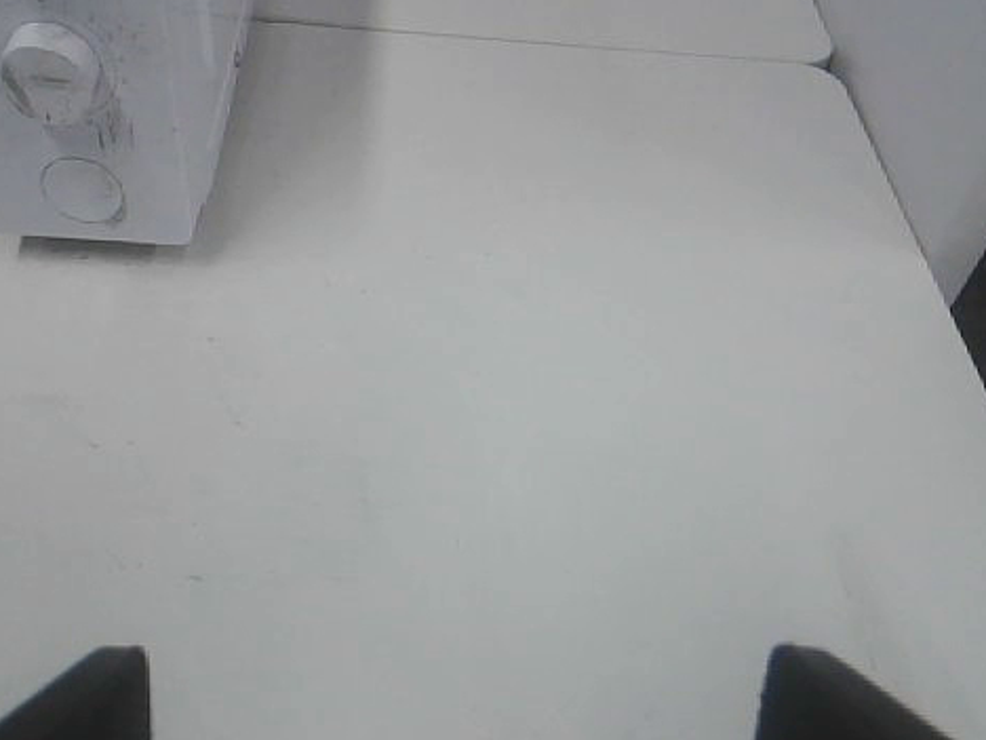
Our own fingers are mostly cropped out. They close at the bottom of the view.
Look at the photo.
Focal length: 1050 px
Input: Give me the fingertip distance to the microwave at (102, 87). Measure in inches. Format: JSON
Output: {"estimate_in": 15.7}
